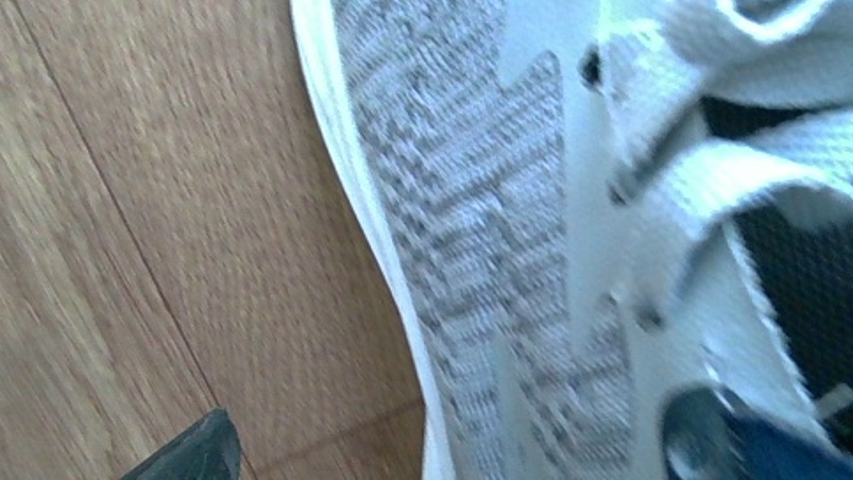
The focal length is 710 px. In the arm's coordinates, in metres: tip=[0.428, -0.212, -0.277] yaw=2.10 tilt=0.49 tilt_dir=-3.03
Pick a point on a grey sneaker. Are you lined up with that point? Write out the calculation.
Grey sneaker: pixel (474, 260)
Spot straight below the gripper: (517, 434)
Gap right in the image ~ -0.007 m
Gap up in the image ~ 0.025 m
Image right, in the arm's axes = (cos(yaw), sin(yaw)) = (cos(2.10), sin(2.10)) = (-0.505, 0.863)
Image up, in the arm's axes = (-sin(yaw), cos(yaw)) = (-0.863, -0.505)
Move = gap right * image right + gap up * image up = -0.007 * (-0.505, 0.863) + 0.025 * (-0.863, -0.505) = (-0.018, -0.019) m
Target = tip + move = (0.428, -0.212) + (-0.018, -0.019) = (0.410, -0.231) m
Length of the move = sqrt((-0.018)**2 + (-0.019)**2) = 0.026 m
Lined up (within 0.02 m)? 0.026 >= 0.02, so no
